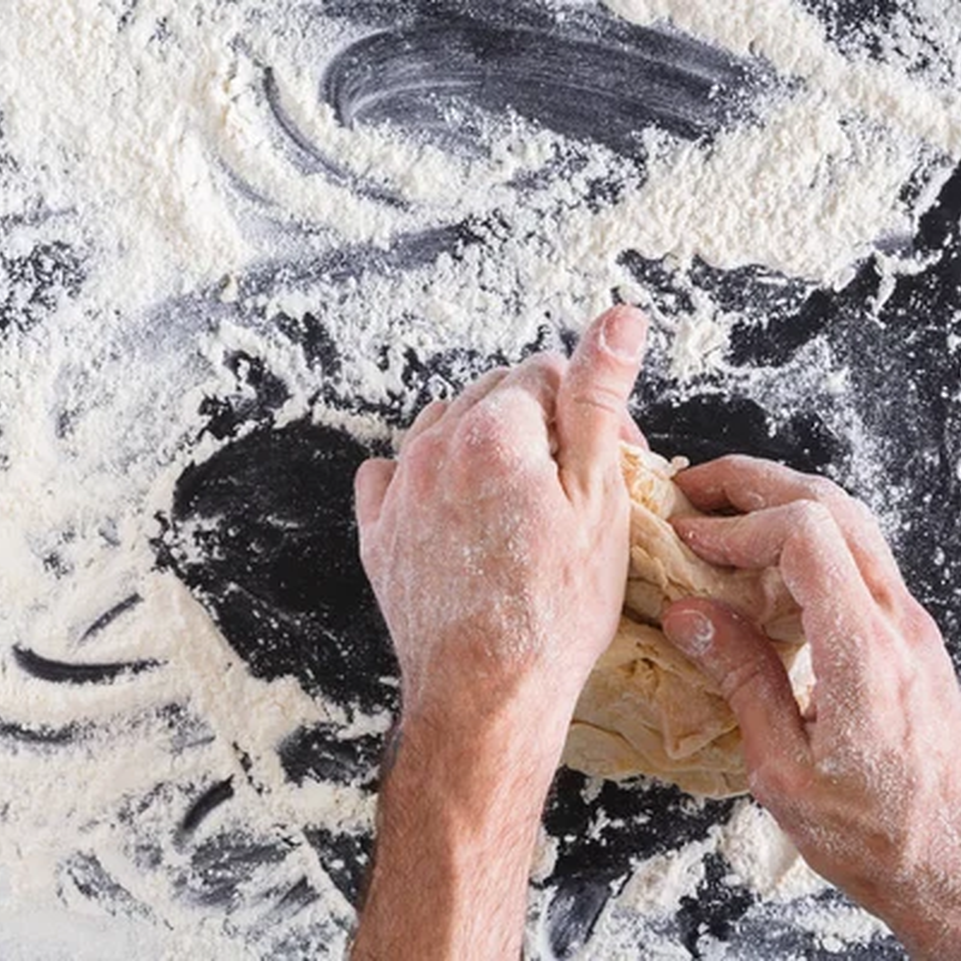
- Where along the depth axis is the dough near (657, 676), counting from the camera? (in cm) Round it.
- ~70 cm.
